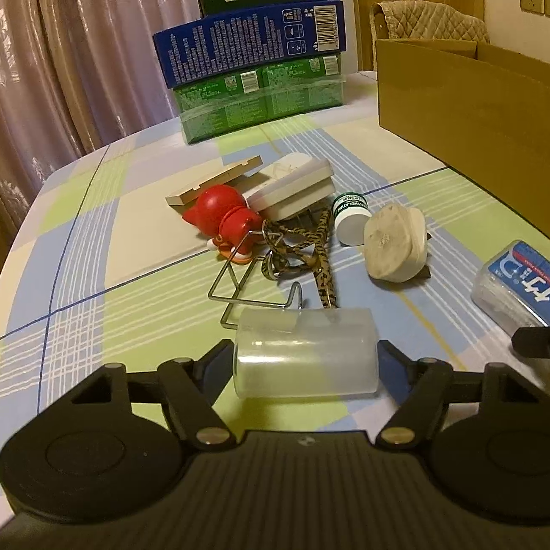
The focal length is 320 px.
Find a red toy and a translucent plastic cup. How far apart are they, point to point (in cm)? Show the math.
Red toy: pixel (220, 213), depth ≈ 24.2 cm
Translucent plastic cup: pixel (286, 352), depth ≈ 14.4 cm
Gap in the image plane ≈ 10.2 cm
Depth gap = 24.2 − 14.4 = 9.8 cm
Total distance = √(gap in the image plane² + depth gap²) = √(10.2² + 9.8²) = 14.1 cm
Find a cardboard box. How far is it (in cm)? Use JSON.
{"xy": [215, 45], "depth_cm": 33.9}
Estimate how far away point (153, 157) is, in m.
0.424
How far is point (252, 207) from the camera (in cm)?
24.3
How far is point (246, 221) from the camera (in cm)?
23.3
